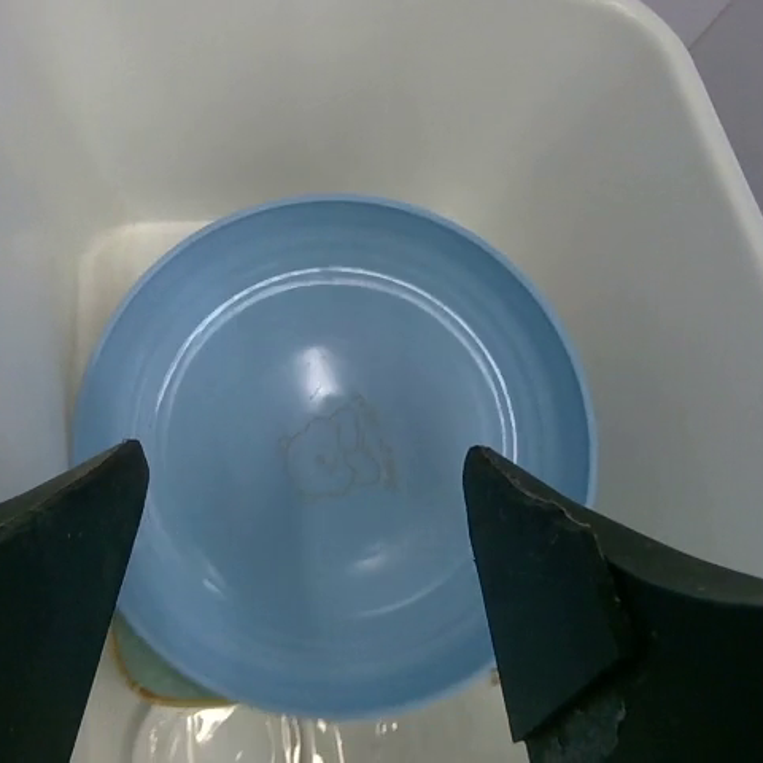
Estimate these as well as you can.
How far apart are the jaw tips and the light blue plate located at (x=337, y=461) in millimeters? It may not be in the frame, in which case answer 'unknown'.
126 millimetres
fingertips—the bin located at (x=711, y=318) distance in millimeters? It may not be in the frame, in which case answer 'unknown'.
201 millimetres
